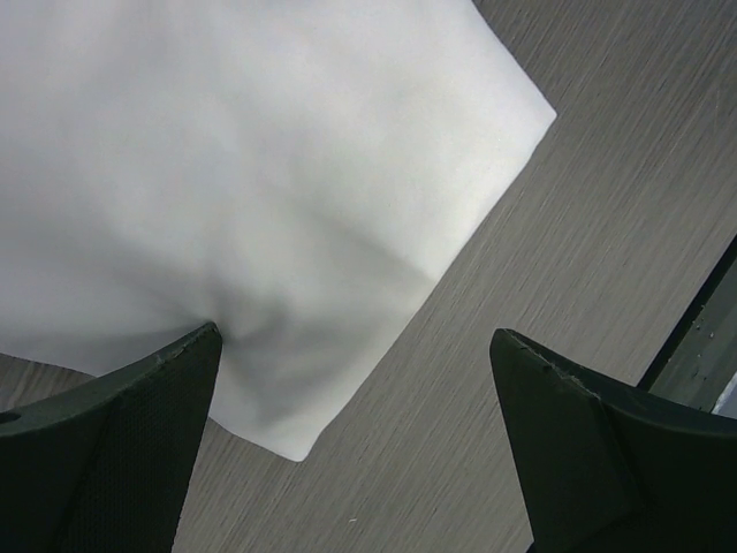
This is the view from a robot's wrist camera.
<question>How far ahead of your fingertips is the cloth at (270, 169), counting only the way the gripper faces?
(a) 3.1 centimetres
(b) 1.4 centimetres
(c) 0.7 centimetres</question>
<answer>a</answer>
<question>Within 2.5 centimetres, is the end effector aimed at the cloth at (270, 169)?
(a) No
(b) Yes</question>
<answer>a</answer>
